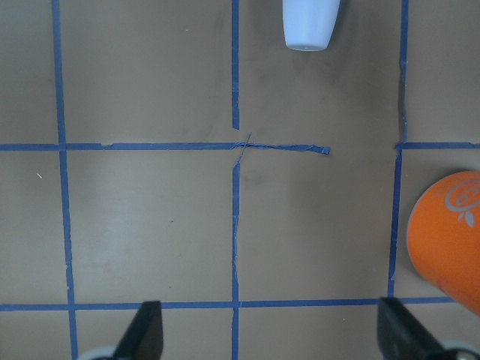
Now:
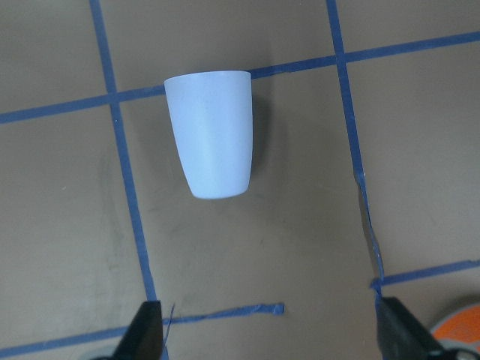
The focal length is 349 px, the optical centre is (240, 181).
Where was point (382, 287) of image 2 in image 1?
[403, 150]
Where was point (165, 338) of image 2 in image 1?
[240, 156]
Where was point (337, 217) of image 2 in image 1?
[381, 91]
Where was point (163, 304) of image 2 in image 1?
[243, 131]
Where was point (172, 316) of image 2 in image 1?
[248, 141]
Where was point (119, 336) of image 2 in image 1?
[207, 149]
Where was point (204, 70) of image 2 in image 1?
out of view
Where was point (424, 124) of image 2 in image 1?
[457, 33]
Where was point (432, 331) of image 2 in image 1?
[431, 185]
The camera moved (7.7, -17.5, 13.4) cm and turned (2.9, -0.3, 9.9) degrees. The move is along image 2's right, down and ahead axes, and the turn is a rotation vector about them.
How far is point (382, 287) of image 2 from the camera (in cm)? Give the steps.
Match in image 1: (403, 150)
Lens distortion: small
With the camera's turn undone = (403, 150) rotated by (-2.9, 0.3, -9.9) degrees = (398, 140)
Parallax in y = 140 - 287 = -147 px
Pixels from centre = 140 - 181 = -41 px
Depth = (focal length * move down - pixels from centre * move ahead) / parallax = (349 * (-17.5) - (-41) * 13.4) / (-147) = (-6107.5 - (-549.4)) / (-147) = -5558.1 / (-147) = 37.8 cm
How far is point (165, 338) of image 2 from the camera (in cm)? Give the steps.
Match in image 1: (240, 156)
Lens distortion: small
With the camera's turn undone = (240, 156) rotated by (-2.9, 0.3, -9.9) degrees = (239, 174)
Parallax in y = 174 - 338 = -164 px
Pixels from centre = 174 - 181 = -7 px
Depth = (focal length * move down - pixels from centre * move ahead) / parallax = (349 * (-17.5) - (-7) * 13.4) / (-164) = (-6107.5 - (-93.8)) / (-164) = -6013.7 / (-164) = 36.7 cm
